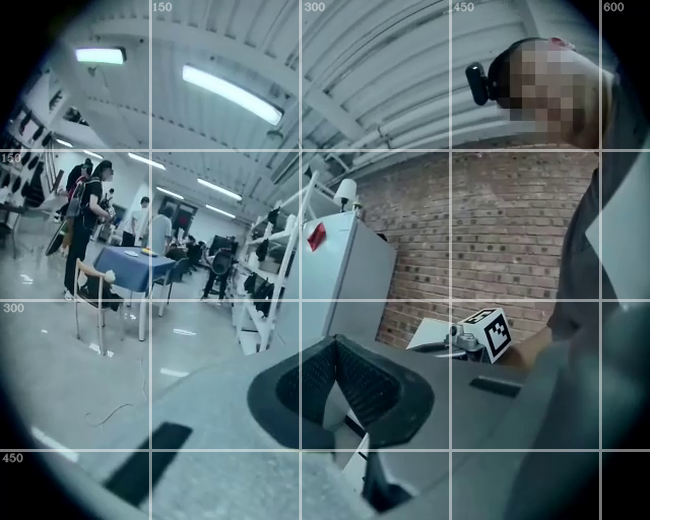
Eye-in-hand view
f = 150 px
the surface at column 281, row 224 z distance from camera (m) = 2.3
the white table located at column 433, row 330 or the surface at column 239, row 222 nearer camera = white table located at column 433, row 330
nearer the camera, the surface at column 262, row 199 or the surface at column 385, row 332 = surface at column 385, row 332
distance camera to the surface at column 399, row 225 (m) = 1.2
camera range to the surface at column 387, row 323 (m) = 1.1
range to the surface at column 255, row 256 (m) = 2.2
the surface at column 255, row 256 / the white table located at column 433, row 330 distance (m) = 2.3
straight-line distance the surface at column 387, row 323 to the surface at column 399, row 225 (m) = 0.8
